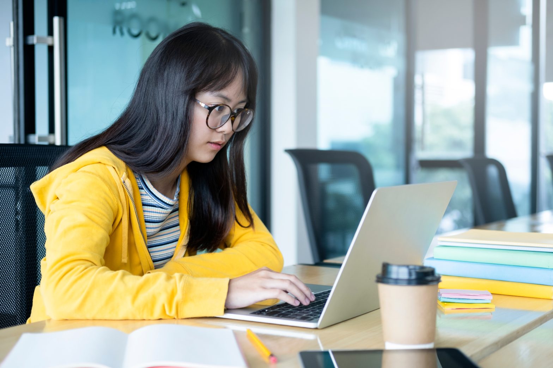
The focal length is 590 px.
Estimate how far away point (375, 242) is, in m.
0.83
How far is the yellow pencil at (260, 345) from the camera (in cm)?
69.8
